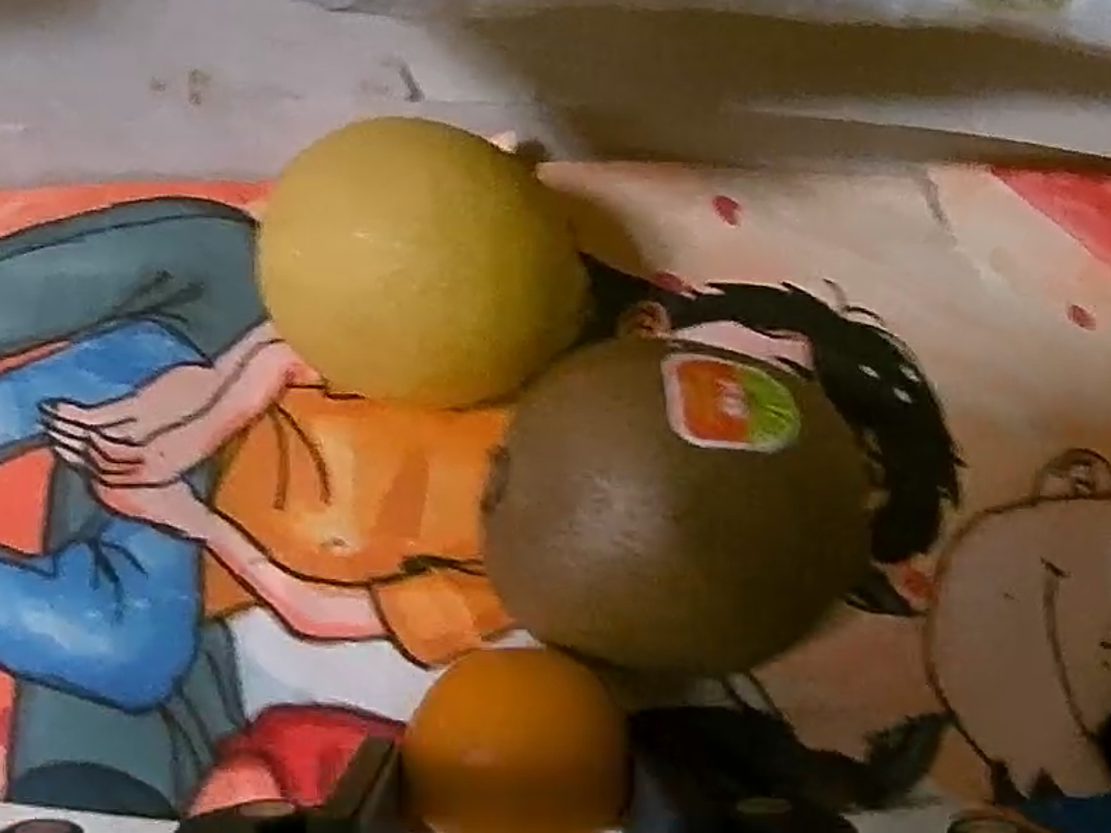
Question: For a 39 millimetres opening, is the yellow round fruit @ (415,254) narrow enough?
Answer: nope

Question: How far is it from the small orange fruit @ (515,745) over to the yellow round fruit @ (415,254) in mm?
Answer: 86

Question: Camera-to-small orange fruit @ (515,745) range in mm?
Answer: 142

